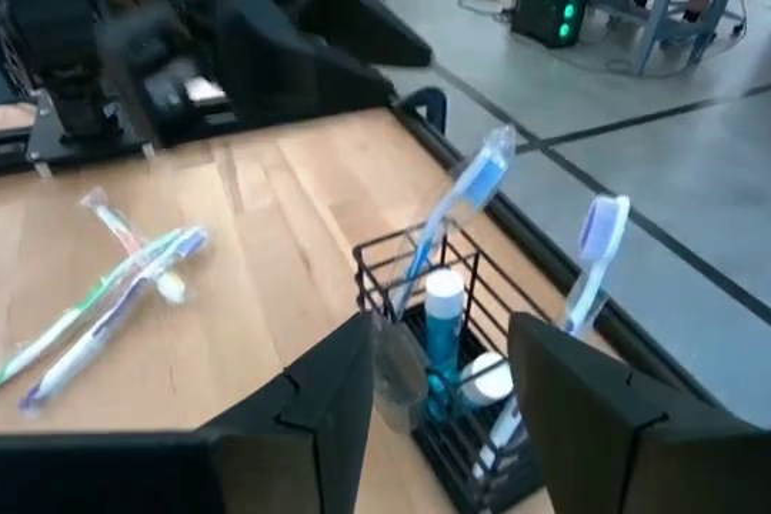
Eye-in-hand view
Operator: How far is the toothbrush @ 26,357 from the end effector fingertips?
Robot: 37 centimetres
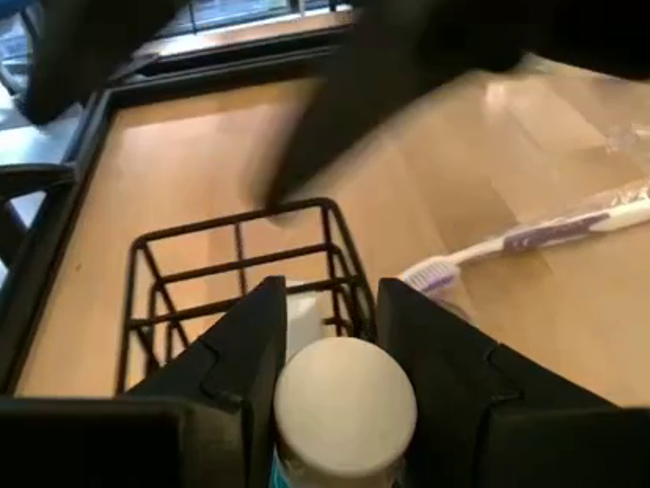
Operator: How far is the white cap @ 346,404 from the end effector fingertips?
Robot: 3 centimetres
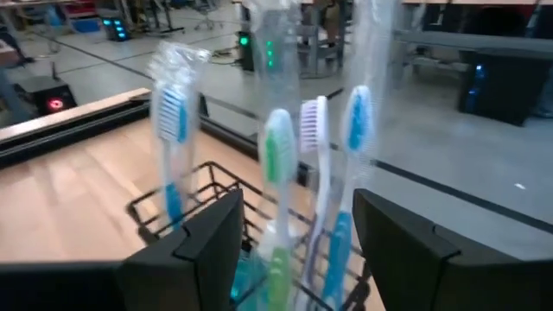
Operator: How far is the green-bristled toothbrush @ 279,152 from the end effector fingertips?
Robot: 2 centimetres
